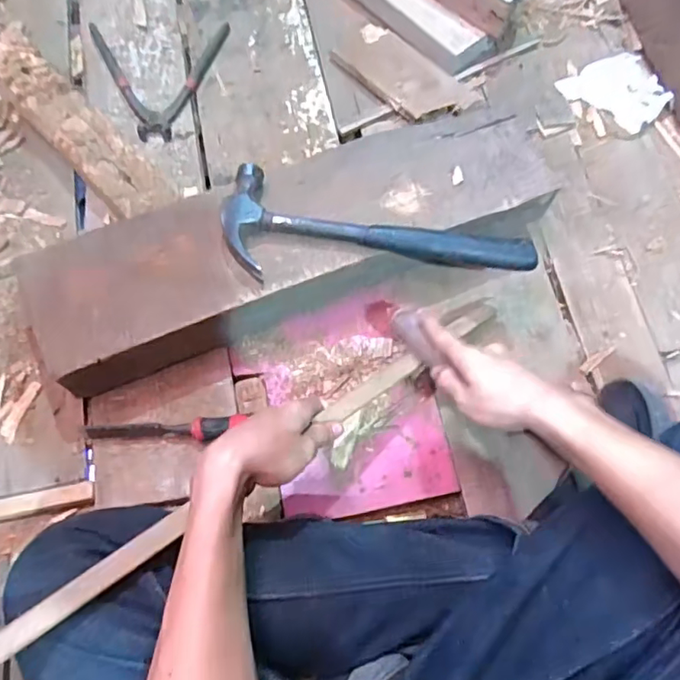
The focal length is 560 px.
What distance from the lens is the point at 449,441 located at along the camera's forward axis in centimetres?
61.2

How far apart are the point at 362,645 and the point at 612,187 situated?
644 millimetres

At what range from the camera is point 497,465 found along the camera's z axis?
0.600 m

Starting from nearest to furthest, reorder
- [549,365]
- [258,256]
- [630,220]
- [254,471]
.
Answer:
[254,471]
[258,256]
[549,365]
[630,220]

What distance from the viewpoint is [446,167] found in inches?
25.08

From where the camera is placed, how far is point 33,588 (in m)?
0.396

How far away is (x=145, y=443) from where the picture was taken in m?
0.591

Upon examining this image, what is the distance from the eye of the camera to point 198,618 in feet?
1.128

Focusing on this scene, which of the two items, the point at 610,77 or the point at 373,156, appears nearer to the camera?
the point at 373,156

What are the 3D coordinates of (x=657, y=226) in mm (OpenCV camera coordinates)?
(411, -146, 735)

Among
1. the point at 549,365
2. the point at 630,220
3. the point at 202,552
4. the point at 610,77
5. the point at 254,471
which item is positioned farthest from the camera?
the point at 610,77

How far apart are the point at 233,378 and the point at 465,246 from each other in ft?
0.938

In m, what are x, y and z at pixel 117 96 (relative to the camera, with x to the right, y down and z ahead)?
(-0.300, -0.328, 0.777)

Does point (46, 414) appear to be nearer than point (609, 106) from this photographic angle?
Yes

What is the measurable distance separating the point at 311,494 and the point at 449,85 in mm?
571

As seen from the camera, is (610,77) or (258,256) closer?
(258,256)

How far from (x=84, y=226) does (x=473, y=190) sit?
46.9 centimetres

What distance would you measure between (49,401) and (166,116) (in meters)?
0.394

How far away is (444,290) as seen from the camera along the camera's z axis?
2.297ft

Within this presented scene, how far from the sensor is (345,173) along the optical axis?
0.647 meters

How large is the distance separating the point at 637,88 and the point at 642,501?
0.687 m

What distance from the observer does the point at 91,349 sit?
0.543 m

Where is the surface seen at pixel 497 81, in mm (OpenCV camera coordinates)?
(223, -364, 813)
